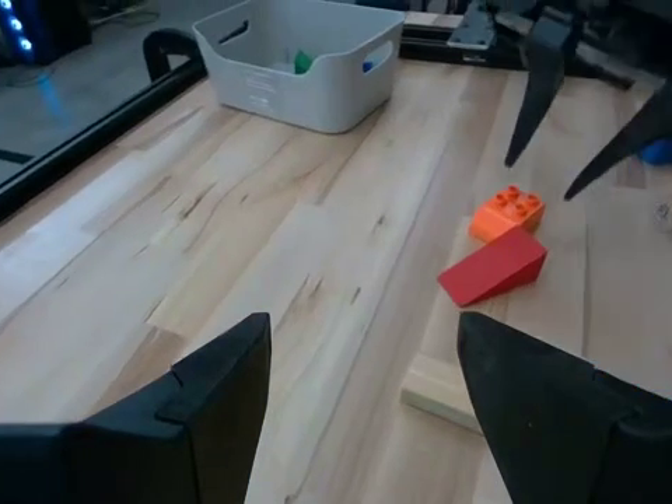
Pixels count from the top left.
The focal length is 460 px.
From the camera's perspective, should a hand pushing the orange block located at (x=507, y=212) sideways toward the gripper start on its left or right side? Return JSON.

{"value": "right"}

Going by the picture, should the red wedge located at (x=494, y=266) be shifted left or right to make it more off-centre? Return JSON.

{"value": "right"}

Is the red wedge located at (x=494, y=266) in the direction the gripper goes when it moves right in the camera image? Return JSON.

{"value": "yes"}

